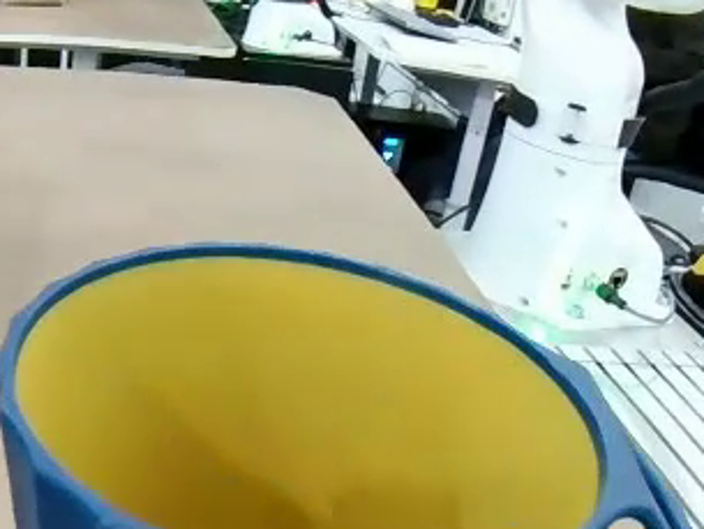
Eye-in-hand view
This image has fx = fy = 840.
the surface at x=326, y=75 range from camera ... 69.0 inches
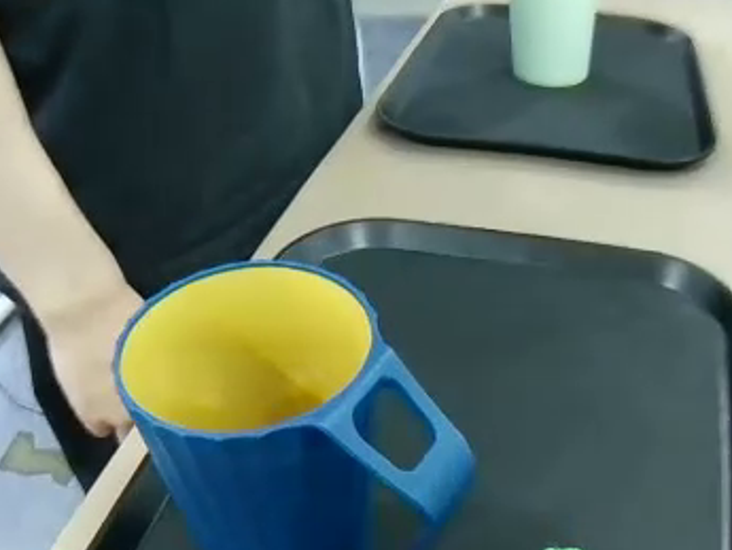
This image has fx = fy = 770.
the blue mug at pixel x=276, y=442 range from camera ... 7.4 inches
